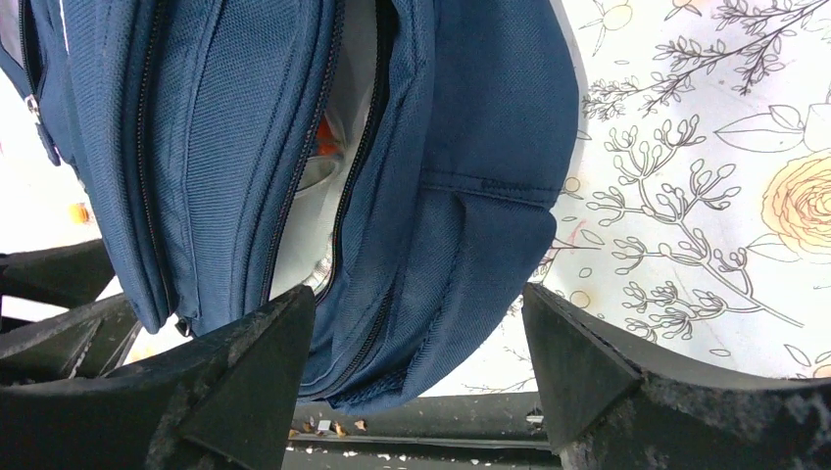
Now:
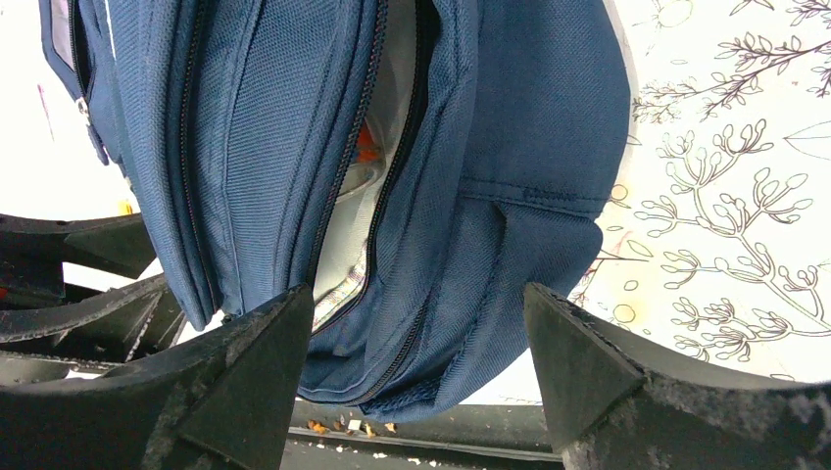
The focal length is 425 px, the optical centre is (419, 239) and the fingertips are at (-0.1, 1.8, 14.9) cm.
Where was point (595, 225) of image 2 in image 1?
[550, 215]
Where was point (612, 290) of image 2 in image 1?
[569, 277]
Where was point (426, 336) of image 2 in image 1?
[392, 325]
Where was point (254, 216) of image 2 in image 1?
[213, 211]
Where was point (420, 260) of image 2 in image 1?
[384, 249]
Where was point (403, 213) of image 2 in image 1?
[366, 204]
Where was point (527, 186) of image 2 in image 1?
[485, 177]
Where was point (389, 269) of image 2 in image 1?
[354, 260]
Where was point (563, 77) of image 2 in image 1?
[517, 75]
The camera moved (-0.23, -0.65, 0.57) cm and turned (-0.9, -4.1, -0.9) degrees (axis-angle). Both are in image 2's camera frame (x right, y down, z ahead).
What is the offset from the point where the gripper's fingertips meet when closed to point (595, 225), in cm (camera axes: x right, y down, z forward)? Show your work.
Match in image 1: (550, 215)
Lens distortion: small
Corrected for the turn = (550, 215) rotated by (0.9, 4.1, 0.9) degrees = (585, 210)
Shift in y = 210 - 225 = -15 px
Pixels from centre = 210 - 239 = -29 px
Depth = (focal length * move down - pixels from centre * move ahead) / shift = (425 * (-0.65) - (-29) * 0.57) / (-15) = (-276.25 - (-16.53)) / (-15) = -259.72 / (-15) = 17.3 cm
Right of the camera = (x - centre x) * depth / focal length = (595 - 419) * 17.3 / 425 = 7.2 cm
Down from the camera = (y - centre y) * depth / focal length = (225 - 239) * 17.3 / 425 = -0.6 cm
Offset = (right, down, depth) - fingertips = (7.2, -0.6, 17.3) - (-0.1, 1.8, 14.9) = (7.3, -2.4, 2.4) cm
Between the fingers? no
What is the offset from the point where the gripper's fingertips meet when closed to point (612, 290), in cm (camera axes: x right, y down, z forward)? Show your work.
Match in image 1: (569, 277)
Lens distortion: small
Corrected for the turn = (569, 277) rotated by (0.9, 4.1, 0.9) degrees = (603, 274)
Shift in y = 274 - 290 = -16 px
Pixels from centre = 274 - 239 = 35 px
Depth = (focal length * move down - pixels from centre * move ahead) / shift = (425 * (-0.65) - 35 * 0.57) / (-16) = (-276.25 - 19.95) / (-16) = -296.2 / (-16) = 18.5 cm
Right of the camera = (x - centre x) * depth / focal length = (612 - 419) * 18.5 / 425 = 8.4 cm
Down from the camera = (y - centre y) * depth / focal length = (290 - 239) * 18.5 / 425 = 2.2 cm
Offset = (right, down, depth) - fingertips = (8.4, 2.2, 18.5) - (-0.1, 1.8, 14.9) = (8.5, 0.4, 3.6) cm
Between the fingers? no
